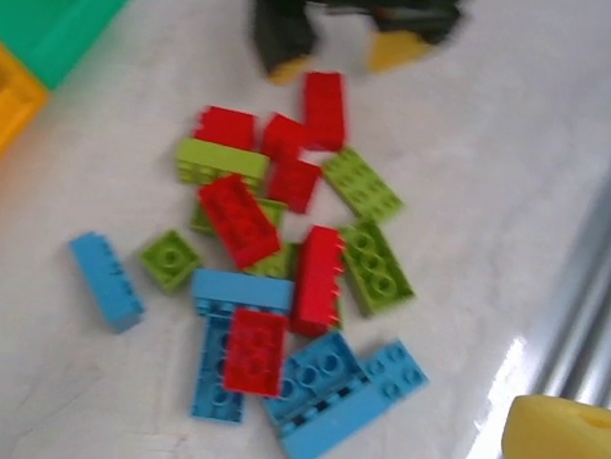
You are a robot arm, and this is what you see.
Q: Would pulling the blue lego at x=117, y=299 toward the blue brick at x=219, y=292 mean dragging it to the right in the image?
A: yes
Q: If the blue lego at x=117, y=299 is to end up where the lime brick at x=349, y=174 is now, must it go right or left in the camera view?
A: right
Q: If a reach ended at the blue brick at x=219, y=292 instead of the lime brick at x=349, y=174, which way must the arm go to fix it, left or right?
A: right
